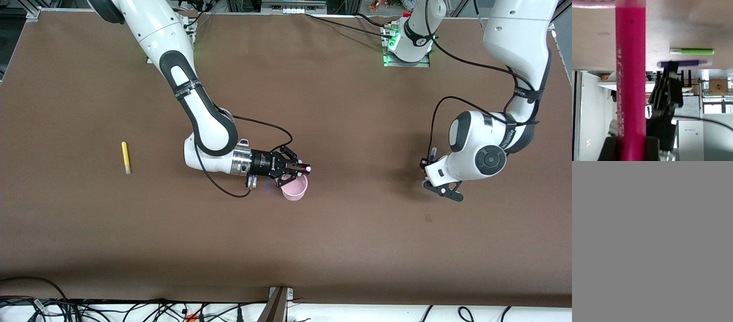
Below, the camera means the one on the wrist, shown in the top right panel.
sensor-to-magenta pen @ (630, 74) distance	13.9 centimetres
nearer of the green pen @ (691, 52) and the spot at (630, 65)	The spot at (630, 65)
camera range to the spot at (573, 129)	125.8 centimetres
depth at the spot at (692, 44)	72.0 centimetres
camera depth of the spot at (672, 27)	57.0 centimetres
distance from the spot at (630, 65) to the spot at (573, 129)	119.1 centimetres
